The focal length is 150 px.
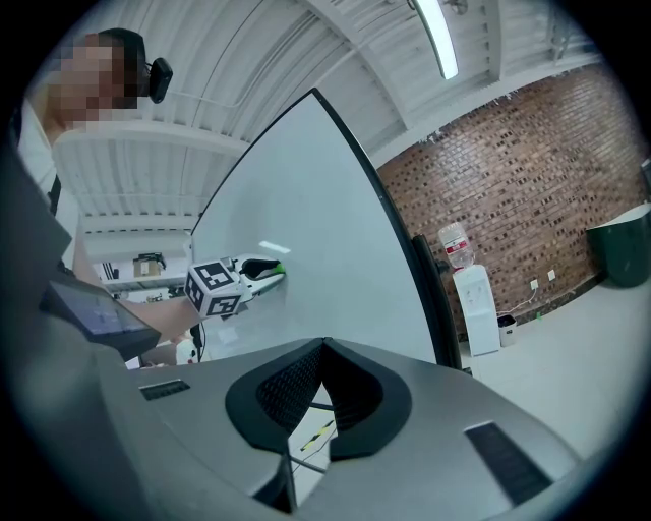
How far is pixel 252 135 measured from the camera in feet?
5.13

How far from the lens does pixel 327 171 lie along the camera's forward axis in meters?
0.36

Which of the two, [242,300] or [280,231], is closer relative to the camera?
[242,300]

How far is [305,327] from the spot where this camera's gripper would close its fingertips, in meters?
0.30

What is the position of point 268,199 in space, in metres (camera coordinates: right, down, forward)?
(-0.185, -0.190, 0.464)

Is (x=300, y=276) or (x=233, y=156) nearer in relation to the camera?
(x=300, y=276)

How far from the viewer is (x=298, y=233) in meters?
0.39

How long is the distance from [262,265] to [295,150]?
14.29 inches

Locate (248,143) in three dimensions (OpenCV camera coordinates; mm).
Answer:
(-1003, -1506, 1623)

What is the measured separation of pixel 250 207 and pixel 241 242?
13.6 cm

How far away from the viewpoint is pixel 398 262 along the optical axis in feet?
0.90

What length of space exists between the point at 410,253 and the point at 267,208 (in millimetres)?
427

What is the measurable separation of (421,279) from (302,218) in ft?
1.00

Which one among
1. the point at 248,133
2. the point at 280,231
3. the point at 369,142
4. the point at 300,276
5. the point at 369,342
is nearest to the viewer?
the point at 369,342

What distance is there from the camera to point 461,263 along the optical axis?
4.603ft

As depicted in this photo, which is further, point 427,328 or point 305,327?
point 305,327

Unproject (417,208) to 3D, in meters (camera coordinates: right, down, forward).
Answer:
(1.323, -0.723, 1.953)

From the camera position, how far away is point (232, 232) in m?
0.57

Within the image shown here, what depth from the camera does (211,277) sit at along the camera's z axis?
212 millimetres

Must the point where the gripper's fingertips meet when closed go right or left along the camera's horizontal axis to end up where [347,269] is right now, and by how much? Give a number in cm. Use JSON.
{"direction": "right", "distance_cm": 5.4}

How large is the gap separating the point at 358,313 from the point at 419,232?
2153 mm

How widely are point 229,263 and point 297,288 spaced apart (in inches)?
7.09

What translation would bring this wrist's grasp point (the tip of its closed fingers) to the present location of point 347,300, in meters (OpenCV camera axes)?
(0.055, 0.037, 0.215)

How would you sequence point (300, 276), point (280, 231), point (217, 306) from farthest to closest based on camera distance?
1. point (280, 231)
2. point (300, 276)
3. point (217, 306)

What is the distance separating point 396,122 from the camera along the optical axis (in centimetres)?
184.8

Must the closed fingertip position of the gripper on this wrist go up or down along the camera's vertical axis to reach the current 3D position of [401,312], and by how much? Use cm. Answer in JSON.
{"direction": "down", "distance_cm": 5.0}

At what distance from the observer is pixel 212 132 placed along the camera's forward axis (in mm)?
1265
